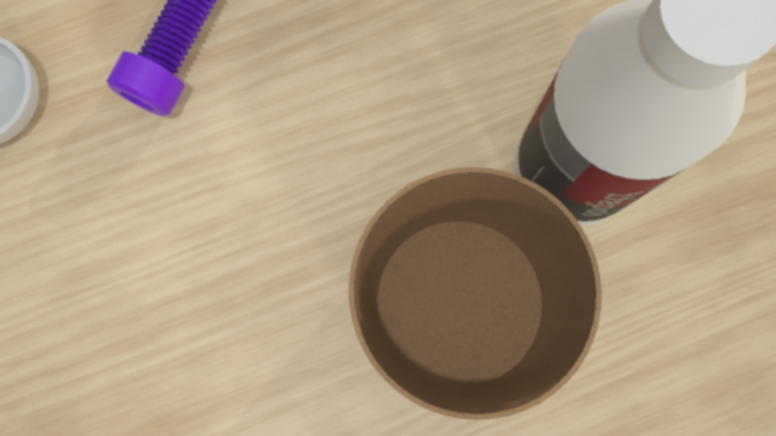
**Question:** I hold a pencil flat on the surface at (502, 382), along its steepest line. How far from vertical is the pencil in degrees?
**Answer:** 10

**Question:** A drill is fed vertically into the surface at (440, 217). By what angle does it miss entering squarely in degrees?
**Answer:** 80

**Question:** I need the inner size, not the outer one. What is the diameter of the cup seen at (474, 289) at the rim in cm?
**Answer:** 8

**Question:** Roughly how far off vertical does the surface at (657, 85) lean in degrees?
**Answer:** 26

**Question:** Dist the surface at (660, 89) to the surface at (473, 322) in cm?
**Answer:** 15

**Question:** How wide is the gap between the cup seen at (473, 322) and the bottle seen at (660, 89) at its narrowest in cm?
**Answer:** 1

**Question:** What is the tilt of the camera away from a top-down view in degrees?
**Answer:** 11

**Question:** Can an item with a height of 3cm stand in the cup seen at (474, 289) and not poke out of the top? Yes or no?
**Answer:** Yes

